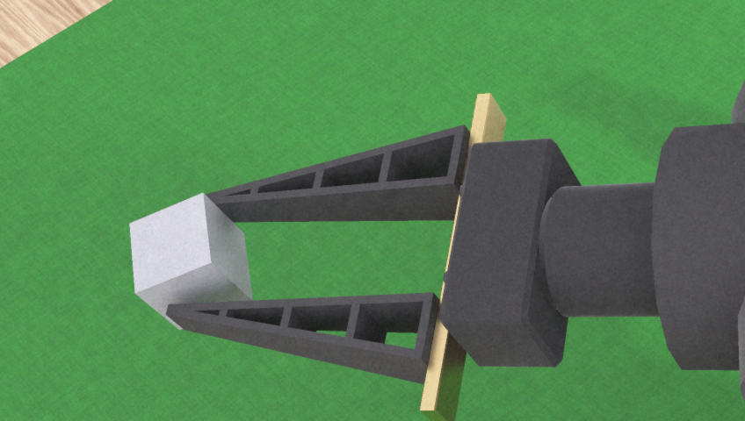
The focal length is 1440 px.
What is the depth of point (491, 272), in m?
0.476
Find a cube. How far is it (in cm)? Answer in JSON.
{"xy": [189, 256], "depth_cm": 54.0}
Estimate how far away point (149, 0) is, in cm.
97.0
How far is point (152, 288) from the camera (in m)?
0.542
